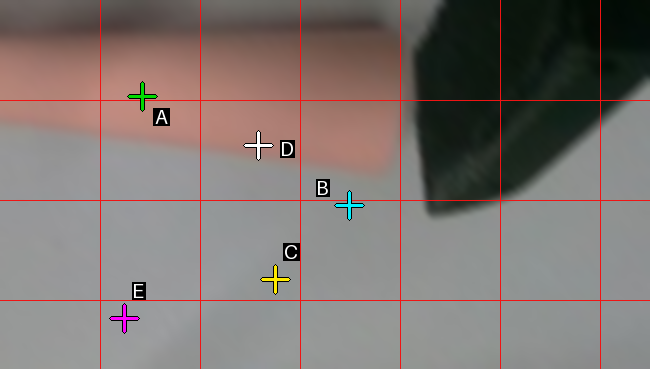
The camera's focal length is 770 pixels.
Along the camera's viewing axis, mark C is 22.1 cm out.
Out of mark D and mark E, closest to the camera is mark D.
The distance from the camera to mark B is 20.6 cm.
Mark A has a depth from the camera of 15.8 cm.
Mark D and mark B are 4.9 cm apart.
